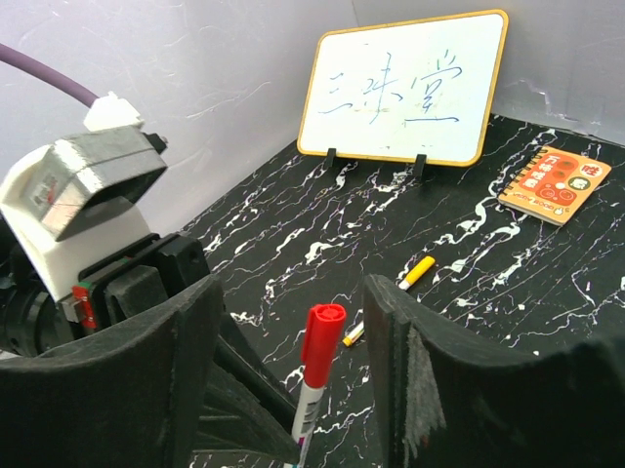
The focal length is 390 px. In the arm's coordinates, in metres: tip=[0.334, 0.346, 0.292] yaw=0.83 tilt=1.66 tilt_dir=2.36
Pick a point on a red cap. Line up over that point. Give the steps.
Red cap: pixel (326, 317)
Going straight down, the gripper lands at: (413, 464)
Offset right in the image ≈ 0.009 m (measured in the arm's xy plane; from this camera angle, the point appears left of the landing spot)
Offset up in the image ≈ -0.010 m (measured in the arm's xy plane; from this camera angle, the point appears above the landing spot)
Image right, in the arm's axes = (cos(yaw), sin(yaw)) = (cos(0.83), sin(0.83)) = (0.675, 0.738)
Image up, in the arm's axes = (-sin(yaw), cos(yaw)) = (-0.738, 0.675)
Move = offset right × image right + offset up × image up = 0.009 × (0.675, 0.738) + (-0.010) × (-0.738, 0.675) = (0.013, 0.000) m
Target = tip + move = (0.334, 0.346) + (0.013, 0.000) = (0.347, 0.346) m
Length of the move = √(0.013² + 0.000²) = 0.013 m
Lined up before the move (within 0.02 m)? 0.013 < 0.02, so yes
